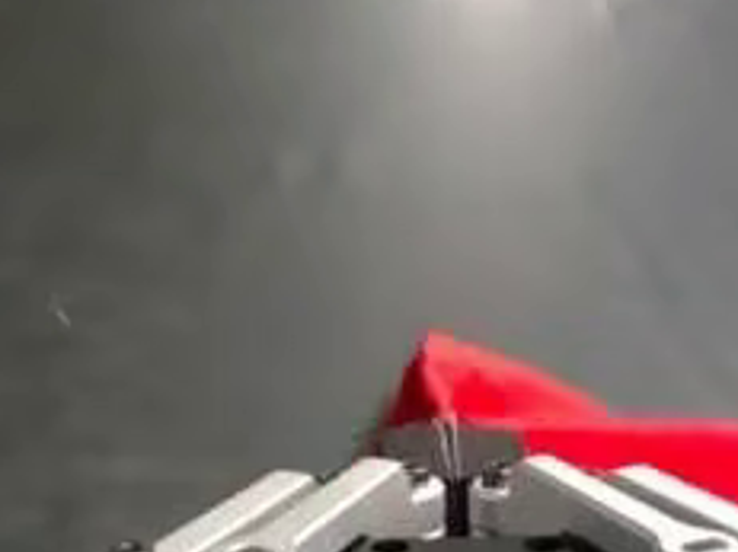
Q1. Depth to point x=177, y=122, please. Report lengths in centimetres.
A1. 33.7 cm.

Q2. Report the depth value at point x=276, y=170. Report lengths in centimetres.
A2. 32.2 cm.

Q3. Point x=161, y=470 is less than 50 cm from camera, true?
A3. Yes.

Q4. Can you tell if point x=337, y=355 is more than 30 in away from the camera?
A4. No.

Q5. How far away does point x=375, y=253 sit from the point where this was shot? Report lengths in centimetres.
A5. 29.7 cm.

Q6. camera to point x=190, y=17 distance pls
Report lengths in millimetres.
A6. 390 mm.

